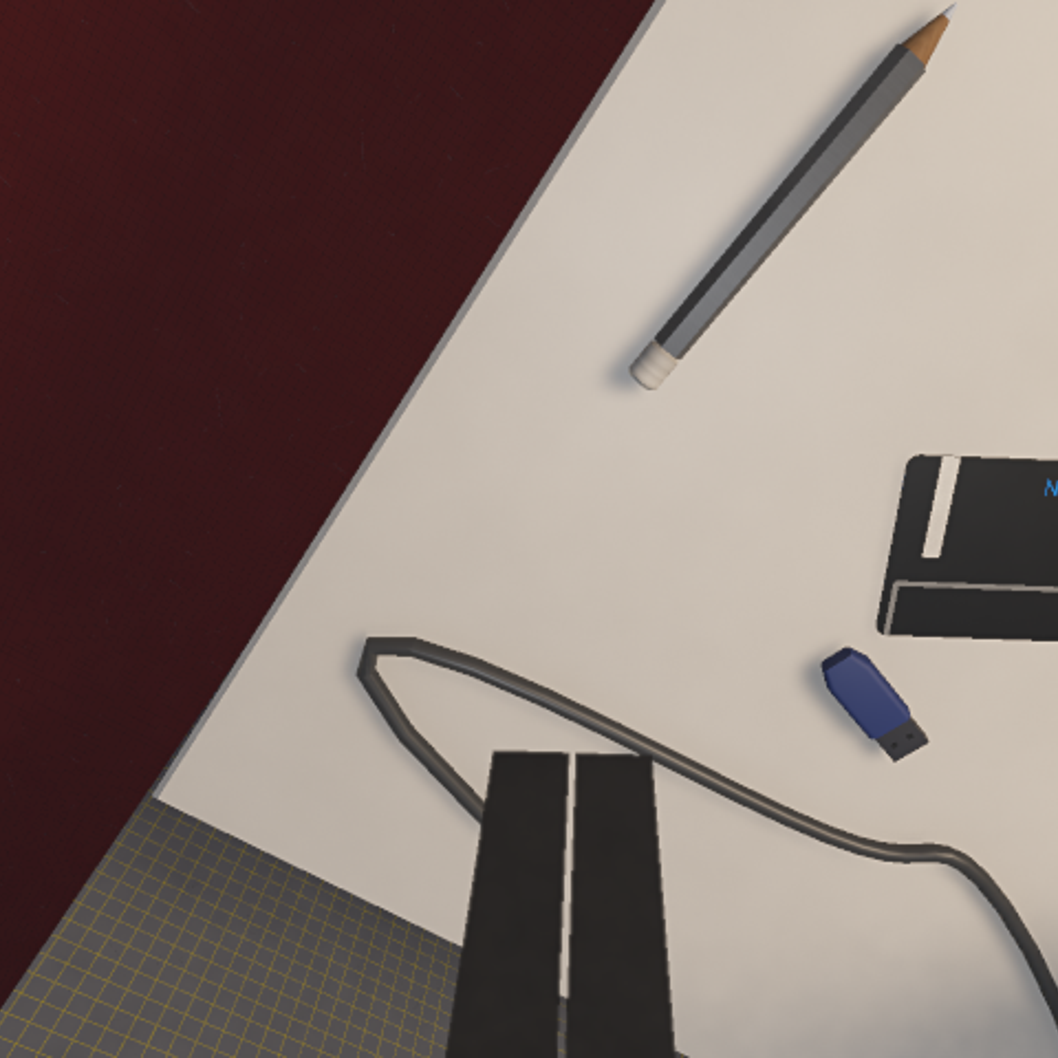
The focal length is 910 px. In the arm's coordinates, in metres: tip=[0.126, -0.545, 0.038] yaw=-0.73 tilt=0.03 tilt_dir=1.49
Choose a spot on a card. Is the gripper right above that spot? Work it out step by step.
Card: pixel (1050, 549)
Spot straight below the gripper: (592, 456)
Error right in the picture ≈ 0.123 m
Error up in the picture ≈ -0.021 m
Picture right, in the arm's axes = (cos(yaw), sin(yaw)) = (cos(-0.73), sin(-0.73)) = (0.745, -0.667)
Picture up, in the arm's axes = (-sin(yaw), cos(yaw)) = (0.667, 0.745)
Move = error right · picture right + error up · picture up = 0.123 · (0.745, -0.667) + (-0.021) · (0.667, 0.745) = (0.078, -0.098) m
Goal = tip + move = (0.126, -0.545) + (0.078, -0.098) = (0.204, -0.643) m
Distance to move = √(0.078² + (-0.098)²) = 0.125 m
Lined up (within 0.02 m)? 0.125 ≥ 0.02, so no
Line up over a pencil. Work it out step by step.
Pencil: pixel (790, 201)
Spot straight below the gripper: (592, 456)
Error right in the picture ≈ 0.041 m
Error up in the picture ≈ 0.065 m
Picture right, in the arm's axes = (cos(yaw), sin(yaw)) = (cos(-0.73), sin(-0.73)) = (0.745, -0.667)
Picture up, in the arm's axes = (-sin(yaw), cos(yaw)) = (0.667, 0.745)
Move = error right · picture right + error up · picture up = 0.041 · (0.745, -0.667) + 0.065 · (0.667, 0.745) = (0.074, 0.021) m
Goal = tip + move = (0.126, -0.545) + (0.074, 0.021) = (0.200, -0.524) m
Distance to move = √(0.074² + 0.021²) = 0.077 m
Lined up before the move (within 0.02 m)? 0.077 ≥ 0.02, so no
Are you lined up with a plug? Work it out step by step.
Plug: pixel (871, 702)
Spot straight below the gripper: (592, 456)
Error right in the picture ≈ 0.082 m
Error up in the picture ≈ -0.068 m
Picture right, in the arm's axes = (cos(yaw), sin(yaw)) = (cos(-0.73), sin(-0.73)) = (0.745, -0.667)
Picture up, in the arm's axes = (-sin(yaw), cos(yaw)) = (0.667, 0.745)
Move = error right · picture right + error up · picture up = 0.082 · (0.745, -0.667) + (-0.068) · (0.667, 0.745) = (0.016, -0.105) m
Goal = tip + move = (0.126, -0.545) + (0.016, -0.105) = (0.142, -0.650) m
Distance to move = √(0.016² + (-0.105)²) = 0.106 m
Lined up (within 0.02 m)? 0.106 ≥ 0.02, so no
